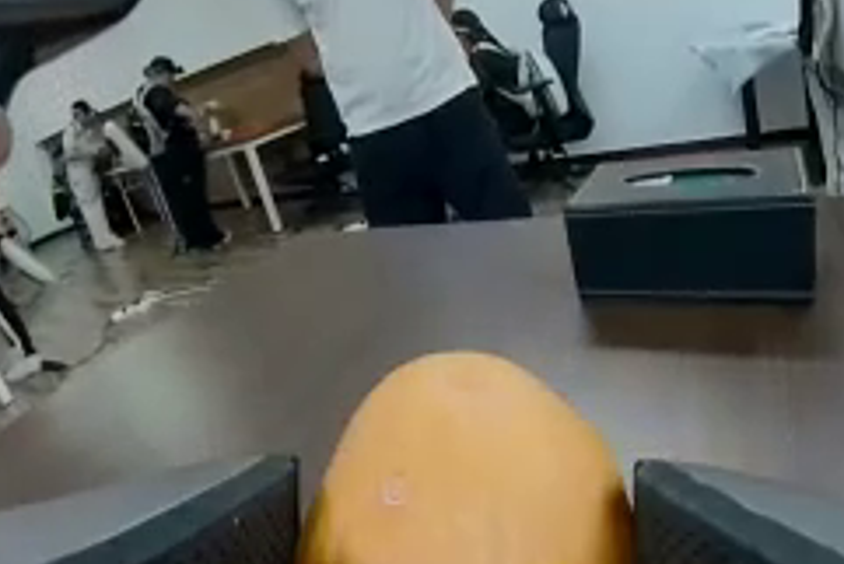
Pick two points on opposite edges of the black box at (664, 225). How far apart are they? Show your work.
Real size ≈ 21.0 cm
Edge pixels: (565, 225), (814, 225)
Apparent size = 814 - 565 = 249 px
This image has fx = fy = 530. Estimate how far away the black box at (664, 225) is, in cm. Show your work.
Depth = focal length * real size / apparent size = 530 * 21.0 / 249 = 44.7 cm
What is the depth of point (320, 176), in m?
4.313
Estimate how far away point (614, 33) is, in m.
3.520
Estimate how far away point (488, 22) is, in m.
3.854
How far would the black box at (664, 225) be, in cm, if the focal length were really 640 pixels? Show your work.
Depth = focal length * real size / apparent size = 640 * 21.0 / 249 = 54.0 cm
